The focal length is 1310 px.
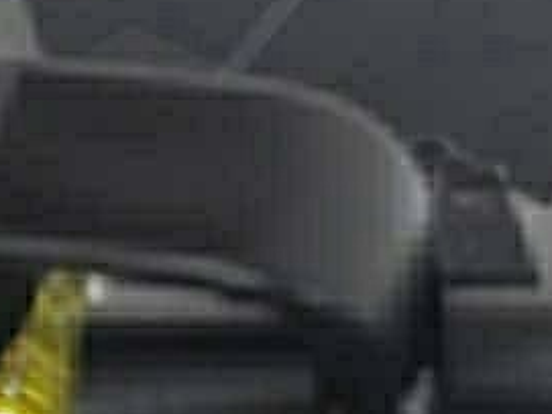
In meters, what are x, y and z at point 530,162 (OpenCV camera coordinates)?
(0.116, -0.020, 0.594)

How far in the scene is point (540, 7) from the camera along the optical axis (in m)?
0.644

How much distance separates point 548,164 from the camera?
0.592 m

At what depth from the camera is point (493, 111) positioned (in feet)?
2.006

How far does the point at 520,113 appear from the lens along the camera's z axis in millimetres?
609

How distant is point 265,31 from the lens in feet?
2.135

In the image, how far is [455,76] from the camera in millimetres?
624

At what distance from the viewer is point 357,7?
2.147 feet

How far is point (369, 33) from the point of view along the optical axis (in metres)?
0.644

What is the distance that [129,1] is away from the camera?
2.196 ft
